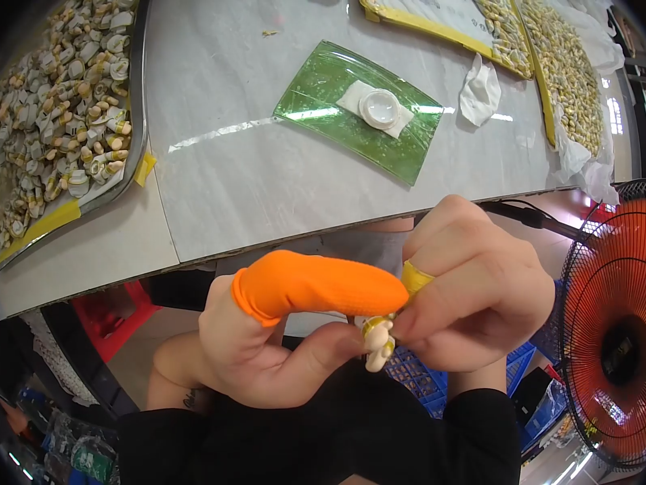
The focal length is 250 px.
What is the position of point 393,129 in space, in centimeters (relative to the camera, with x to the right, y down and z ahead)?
(4.6, -7.5, 14.8)

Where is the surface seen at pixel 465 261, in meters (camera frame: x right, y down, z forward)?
(0.050, 0.006, 0.076)

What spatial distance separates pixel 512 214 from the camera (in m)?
0.527

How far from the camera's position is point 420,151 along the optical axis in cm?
15.8

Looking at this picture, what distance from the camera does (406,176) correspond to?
162 millimetres

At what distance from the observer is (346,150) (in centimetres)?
15.3

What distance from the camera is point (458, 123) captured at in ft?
0.526

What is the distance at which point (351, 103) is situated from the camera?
138 mm

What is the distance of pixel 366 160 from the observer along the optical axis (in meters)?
0.156

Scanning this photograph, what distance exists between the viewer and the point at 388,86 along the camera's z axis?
0.140 m

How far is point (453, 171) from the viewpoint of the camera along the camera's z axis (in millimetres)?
171

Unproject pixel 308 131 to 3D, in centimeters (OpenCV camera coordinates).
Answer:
(-1.0, -7.0, 14.5)
